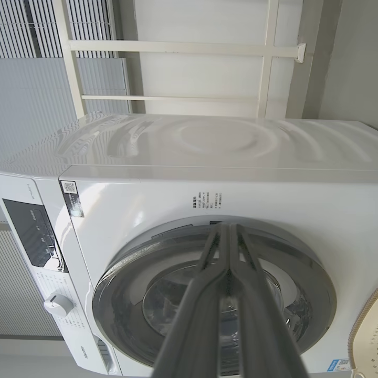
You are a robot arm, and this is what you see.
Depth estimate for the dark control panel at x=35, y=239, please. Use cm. Roughly 45.5 cm.
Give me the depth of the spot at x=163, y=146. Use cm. Estimated at 48.2 cm.
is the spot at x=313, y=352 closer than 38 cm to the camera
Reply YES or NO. NO.
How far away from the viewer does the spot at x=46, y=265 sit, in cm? Roughly 48.5 cm from the viewpoint.
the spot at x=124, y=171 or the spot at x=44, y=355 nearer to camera The spot at x=124, y=171 is nearer the lens.
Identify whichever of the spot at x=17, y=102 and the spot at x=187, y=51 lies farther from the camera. The spot at x=17, y=102, it's more distant.
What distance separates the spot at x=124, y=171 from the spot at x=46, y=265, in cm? Best guess: 24.2 cm.
